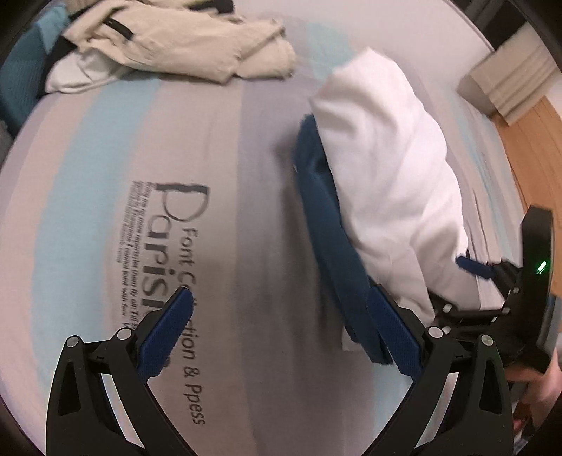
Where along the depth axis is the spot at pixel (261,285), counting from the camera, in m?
0.203 m.
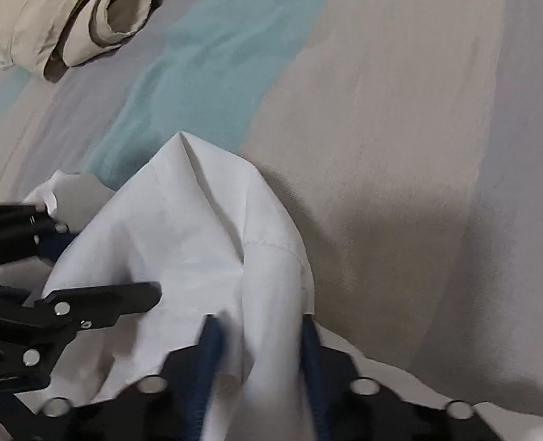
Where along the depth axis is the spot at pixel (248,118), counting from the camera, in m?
0.211 m.
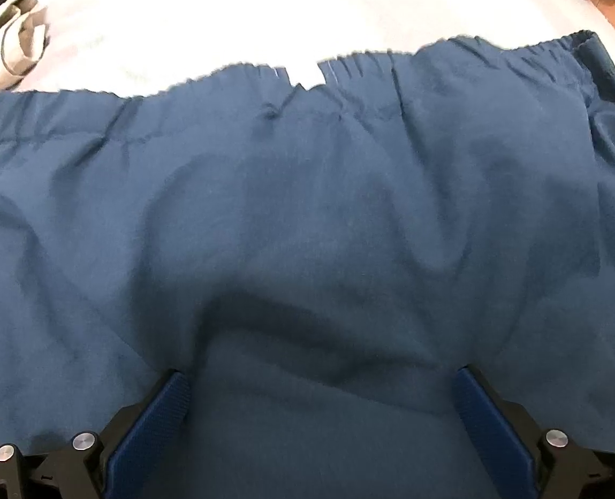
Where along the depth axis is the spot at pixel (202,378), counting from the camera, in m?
0.111 m.
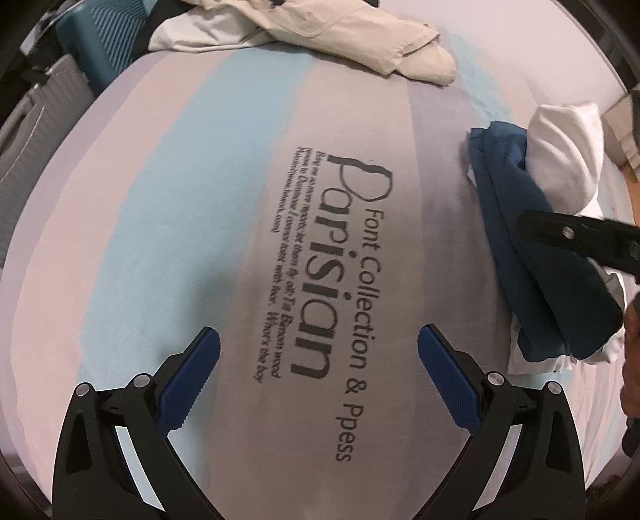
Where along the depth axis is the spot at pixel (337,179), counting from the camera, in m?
0.209 m.
